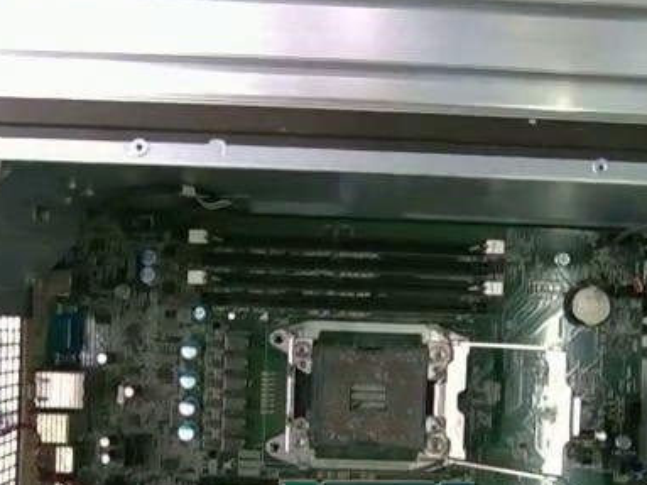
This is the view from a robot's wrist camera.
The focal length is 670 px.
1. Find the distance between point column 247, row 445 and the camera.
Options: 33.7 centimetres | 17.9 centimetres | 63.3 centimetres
33.7 centimetres
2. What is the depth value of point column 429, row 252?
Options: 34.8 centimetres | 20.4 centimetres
34.8 centimetres
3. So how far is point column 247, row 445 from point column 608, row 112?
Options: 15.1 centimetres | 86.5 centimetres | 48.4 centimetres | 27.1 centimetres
27.1 centimetres
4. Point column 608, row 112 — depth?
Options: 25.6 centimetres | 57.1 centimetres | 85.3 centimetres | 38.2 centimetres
38.2 centimetres
